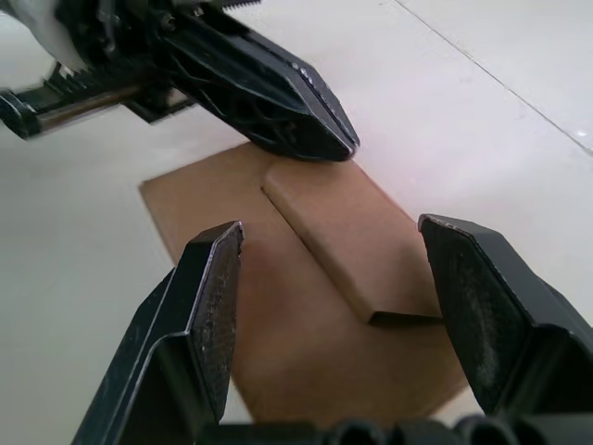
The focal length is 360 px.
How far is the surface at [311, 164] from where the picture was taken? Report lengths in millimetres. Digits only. 127
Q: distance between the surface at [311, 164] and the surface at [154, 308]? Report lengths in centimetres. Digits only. 7.9
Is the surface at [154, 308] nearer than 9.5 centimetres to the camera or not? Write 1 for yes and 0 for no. 1
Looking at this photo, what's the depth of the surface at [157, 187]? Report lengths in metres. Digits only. 0.128
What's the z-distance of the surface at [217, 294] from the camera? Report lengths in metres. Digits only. 0.072
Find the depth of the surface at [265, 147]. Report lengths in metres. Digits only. 0.128
